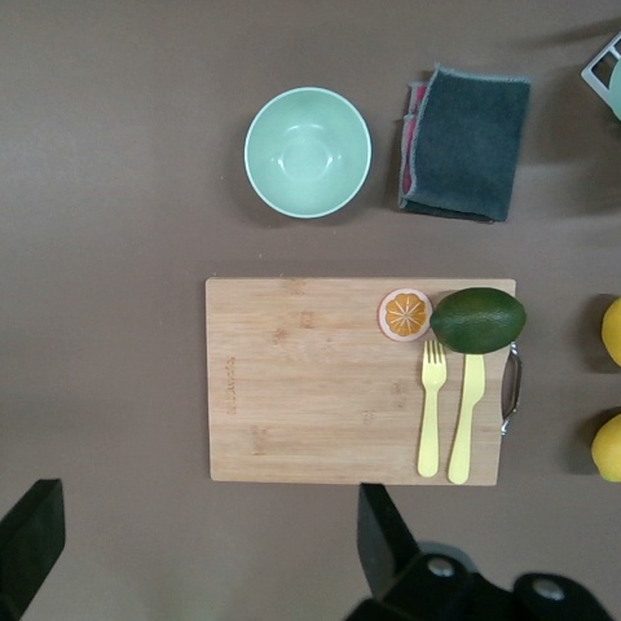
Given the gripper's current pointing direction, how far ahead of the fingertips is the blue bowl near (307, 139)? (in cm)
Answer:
Approx. 37.7 cm.
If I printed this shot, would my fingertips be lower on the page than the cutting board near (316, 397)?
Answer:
Yes.
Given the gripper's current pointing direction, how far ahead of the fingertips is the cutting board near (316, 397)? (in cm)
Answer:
Approx. 39.4 cm.
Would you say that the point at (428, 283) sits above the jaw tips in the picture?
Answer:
Yes.
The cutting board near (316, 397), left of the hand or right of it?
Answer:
Hmm, right.
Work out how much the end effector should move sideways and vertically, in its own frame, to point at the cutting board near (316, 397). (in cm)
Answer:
It's 9.0 cm to the right and 8.3 cm down.
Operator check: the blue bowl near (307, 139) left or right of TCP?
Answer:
From what I can see, right.
